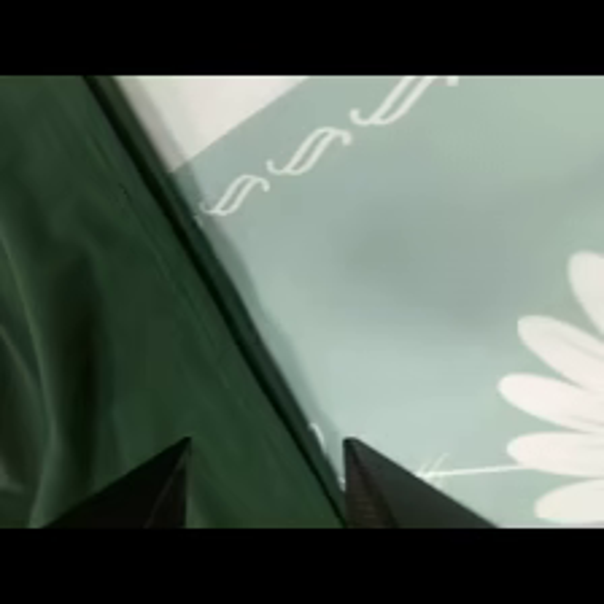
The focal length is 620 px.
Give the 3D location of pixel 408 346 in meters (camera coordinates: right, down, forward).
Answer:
(0.051, 0.004, 0.214)

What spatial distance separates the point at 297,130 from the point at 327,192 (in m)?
0.023

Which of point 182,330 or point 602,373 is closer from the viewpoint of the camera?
point 602,373

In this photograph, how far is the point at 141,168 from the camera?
25.4 centimetres

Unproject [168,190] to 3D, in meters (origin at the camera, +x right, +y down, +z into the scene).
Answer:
(-0.038, -0.059, 0.248)

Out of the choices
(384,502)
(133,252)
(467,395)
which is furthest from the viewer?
(133,252)

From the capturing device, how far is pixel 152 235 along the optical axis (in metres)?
0.266

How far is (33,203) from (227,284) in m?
0.104

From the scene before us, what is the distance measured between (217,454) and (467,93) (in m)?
0.191

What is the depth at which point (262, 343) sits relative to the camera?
25.4 cm

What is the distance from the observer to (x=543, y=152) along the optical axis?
0.545 feet

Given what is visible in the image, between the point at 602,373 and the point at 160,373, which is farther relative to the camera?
the point at 160,373

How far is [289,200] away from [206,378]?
0.320ft

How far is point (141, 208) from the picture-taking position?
26.3 centimetres

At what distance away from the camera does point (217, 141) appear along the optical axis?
0.747ft

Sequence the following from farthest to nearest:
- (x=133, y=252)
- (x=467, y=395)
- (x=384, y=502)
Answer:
1. (x=133, y=252)
2. (x=467, y=395)
3. (x=384, y=502)

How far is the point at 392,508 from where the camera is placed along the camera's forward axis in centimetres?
14.8

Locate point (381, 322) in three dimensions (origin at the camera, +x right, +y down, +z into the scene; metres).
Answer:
(0.042, -0.005, 0.216)

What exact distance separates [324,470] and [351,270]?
0.093 m

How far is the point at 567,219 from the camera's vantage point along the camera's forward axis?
0.555ft

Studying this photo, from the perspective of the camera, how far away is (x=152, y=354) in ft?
0.944

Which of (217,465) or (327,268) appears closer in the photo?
(327,268)

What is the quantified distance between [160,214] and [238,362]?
0.070m
